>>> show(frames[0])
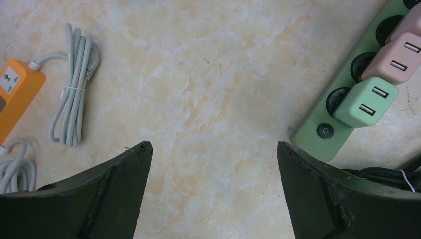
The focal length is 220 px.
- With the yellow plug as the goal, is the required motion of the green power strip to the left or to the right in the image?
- Left
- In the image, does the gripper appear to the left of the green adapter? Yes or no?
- Yes
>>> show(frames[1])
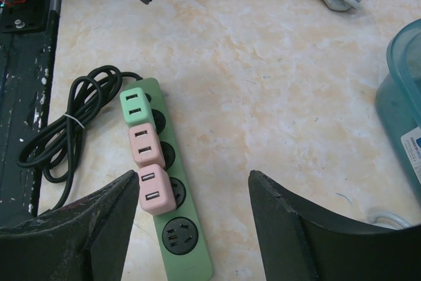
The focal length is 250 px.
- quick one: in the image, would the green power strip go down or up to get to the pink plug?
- Up
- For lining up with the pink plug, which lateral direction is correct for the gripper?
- Left
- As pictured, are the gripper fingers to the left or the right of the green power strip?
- Right
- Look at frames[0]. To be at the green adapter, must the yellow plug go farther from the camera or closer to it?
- Closer
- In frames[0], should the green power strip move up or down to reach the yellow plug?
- Up
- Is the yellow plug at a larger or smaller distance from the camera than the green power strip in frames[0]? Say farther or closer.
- Farther
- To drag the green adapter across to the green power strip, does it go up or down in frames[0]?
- Down
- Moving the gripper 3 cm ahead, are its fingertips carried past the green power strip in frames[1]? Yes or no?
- Yes
